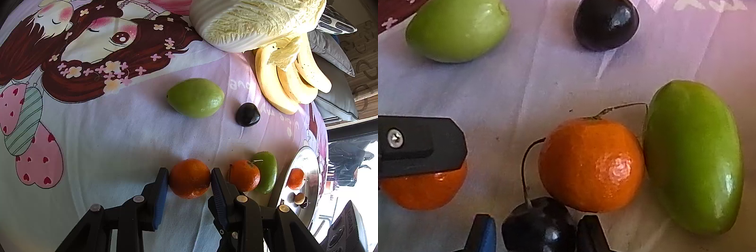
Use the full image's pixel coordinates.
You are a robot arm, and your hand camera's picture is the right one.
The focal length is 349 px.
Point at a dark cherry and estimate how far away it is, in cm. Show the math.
Position in the image: (540, 234)
Endpoints: (506, 248), (575, 225)
Apparent span = √((575 - 506)² + (248 - 225)²) = 73 px
Actual span ≈ 2.5 cm
Depth = focal length × actual span / apparent span = 349 × 2.5 / 73 = 12.0 cm
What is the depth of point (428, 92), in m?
0.168
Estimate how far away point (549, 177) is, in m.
0.116
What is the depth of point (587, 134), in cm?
11.4
